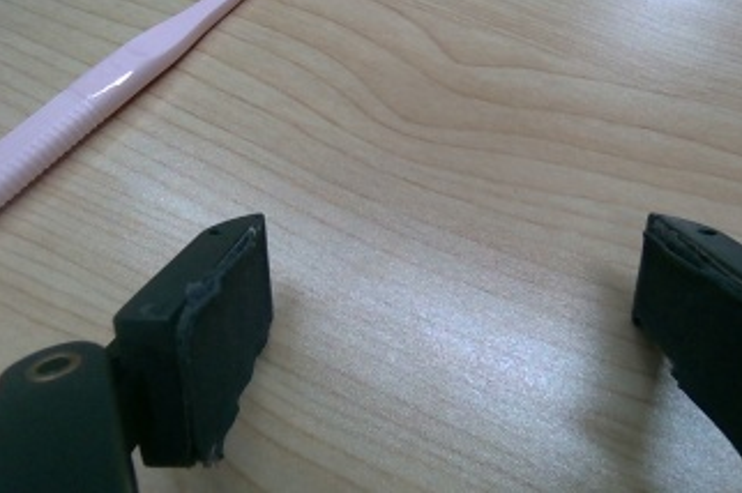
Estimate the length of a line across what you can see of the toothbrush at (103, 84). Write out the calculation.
Real size: about 1.1 cm
Edge pixels: (91, 69), (120, 105)
Size in the image = sqrt((120 - 91)^2 + (105 - 69)^2) = 46 px
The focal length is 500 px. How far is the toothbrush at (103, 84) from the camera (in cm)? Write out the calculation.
Distance = focal length * real size / size in the image = 500 * 1.1 / 46 = 12.0 cm
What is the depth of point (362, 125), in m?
0.13
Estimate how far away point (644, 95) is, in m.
0.13
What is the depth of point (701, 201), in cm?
11.8
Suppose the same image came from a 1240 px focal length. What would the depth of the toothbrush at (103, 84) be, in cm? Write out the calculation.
Distance = focal length * real size / size in the image = 1240 * 1.1 / 46 = 29.7 cm
